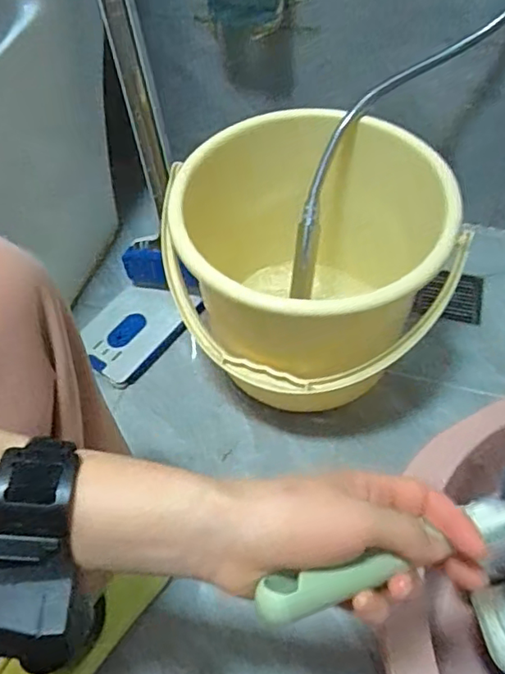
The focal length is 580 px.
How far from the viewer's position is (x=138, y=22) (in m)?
0.93

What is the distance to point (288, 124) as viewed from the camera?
730 millimetres

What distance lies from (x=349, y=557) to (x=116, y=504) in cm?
11.3

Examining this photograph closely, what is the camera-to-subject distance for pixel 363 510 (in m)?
0.27

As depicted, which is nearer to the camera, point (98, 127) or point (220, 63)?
point (220, 63)

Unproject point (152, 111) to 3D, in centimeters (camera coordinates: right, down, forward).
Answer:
(-17.8, -39.8, 102.6)

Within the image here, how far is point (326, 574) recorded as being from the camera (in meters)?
0.27

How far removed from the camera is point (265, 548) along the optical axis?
26.2cm

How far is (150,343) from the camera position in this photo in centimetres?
83.9

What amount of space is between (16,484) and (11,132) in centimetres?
95.4

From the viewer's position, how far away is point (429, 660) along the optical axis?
46.1 cm

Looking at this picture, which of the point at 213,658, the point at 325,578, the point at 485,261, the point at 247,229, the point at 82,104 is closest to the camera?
the point at 325,578

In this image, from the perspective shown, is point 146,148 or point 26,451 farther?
point 146,148

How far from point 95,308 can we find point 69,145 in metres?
0.38

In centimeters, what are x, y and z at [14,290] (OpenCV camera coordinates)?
(-14.3, -2.8, 34.4)

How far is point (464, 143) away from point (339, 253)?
28.2 cm

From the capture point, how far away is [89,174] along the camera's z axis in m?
1.15

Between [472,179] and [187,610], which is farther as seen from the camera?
[472,179]

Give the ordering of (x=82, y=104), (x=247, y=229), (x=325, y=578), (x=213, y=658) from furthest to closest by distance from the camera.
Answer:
(x=82, y=104) → (x=247, y=229) → (x=213, y=658) → (x=325, y=578)

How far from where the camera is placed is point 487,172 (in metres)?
0.95

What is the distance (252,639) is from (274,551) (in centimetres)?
41.7

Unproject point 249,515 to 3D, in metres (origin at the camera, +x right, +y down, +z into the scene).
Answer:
(-0.001, 0.083, 0.267)

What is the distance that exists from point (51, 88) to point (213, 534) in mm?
981
